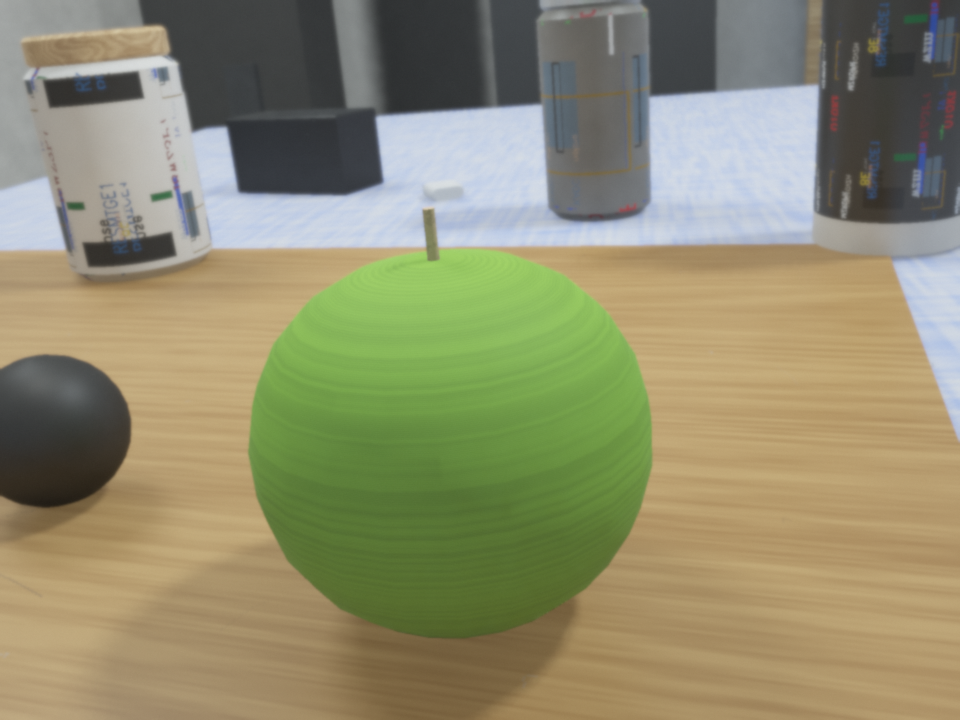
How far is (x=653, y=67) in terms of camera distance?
1.87 m

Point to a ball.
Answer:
(59, 430)

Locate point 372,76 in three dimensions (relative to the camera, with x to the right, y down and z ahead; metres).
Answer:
(-0.401, -1.056, 3.413)

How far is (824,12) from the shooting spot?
1.374ft

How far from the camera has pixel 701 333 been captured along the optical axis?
348 millimetres

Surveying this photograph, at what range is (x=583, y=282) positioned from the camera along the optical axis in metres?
0.42

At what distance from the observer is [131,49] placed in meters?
0.47

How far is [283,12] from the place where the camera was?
2890 mm

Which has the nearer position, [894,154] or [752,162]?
[894,154]

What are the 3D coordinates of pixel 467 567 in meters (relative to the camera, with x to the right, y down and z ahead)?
(-0.002, 0.035, 0.156)

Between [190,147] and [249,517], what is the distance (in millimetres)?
325

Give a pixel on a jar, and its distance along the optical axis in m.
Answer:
[595,108], 0.520 m

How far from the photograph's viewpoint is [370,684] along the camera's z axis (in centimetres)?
17.9

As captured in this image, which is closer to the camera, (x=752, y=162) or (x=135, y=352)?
(x=135, y=352)

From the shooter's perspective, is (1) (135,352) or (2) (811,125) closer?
(1) (135,352)

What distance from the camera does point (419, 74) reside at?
3259mm

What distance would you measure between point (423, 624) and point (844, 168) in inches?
13.40

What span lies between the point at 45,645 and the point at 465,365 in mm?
120

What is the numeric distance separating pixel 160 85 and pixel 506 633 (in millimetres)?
394
